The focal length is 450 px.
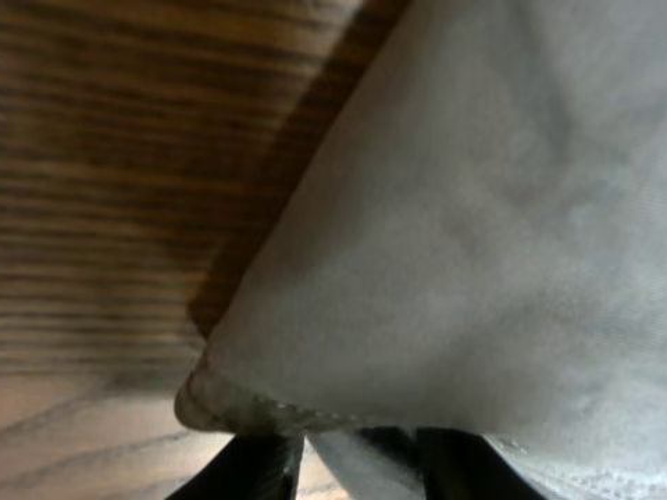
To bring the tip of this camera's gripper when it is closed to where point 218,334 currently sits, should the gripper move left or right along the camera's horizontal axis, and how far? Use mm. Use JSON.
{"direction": "left", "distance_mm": 26}

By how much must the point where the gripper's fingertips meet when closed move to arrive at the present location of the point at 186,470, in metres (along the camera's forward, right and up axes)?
(0.008, -0.038, -0.016)

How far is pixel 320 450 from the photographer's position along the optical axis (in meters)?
0.10

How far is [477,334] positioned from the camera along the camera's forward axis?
0.281 feet

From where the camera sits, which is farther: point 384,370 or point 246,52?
point 384,370

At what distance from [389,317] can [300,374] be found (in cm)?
1.9

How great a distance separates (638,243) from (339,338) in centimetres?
6.1

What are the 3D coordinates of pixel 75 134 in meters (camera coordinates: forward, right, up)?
(0.066, -0.037, 0.017)

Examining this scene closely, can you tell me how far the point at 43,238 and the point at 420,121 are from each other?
0.201 feet

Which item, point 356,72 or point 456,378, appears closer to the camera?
point 356,72

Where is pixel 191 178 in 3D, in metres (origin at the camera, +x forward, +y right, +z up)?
(0.072, -0.022, 0.011)

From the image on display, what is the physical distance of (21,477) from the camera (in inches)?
3.78

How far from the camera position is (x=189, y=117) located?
68 mm

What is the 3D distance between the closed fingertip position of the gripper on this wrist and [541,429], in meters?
0.04

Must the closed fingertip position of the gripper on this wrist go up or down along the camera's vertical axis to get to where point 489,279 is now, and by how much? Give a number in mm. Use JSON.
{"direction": "up", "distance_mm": 28}

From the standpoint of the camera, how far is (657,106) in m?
0.07

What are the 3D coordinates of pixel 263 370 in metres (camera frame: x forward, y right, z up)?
(0.083, -0.013, -0.022)

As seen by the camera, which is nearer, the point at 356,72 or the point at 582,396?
the point at 356,72

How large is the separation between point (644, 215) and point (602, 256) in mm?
11

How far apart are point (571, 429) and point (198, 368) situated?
82 mm

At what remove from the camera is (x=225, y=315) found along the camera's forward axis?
0.277 feet

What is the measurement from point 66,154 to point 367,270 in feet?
0.16

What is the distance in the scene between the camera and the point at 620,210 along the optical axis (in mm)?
80

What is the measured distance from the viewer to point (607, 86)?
70mm

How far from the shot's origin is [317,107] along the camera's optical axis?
0.07 m
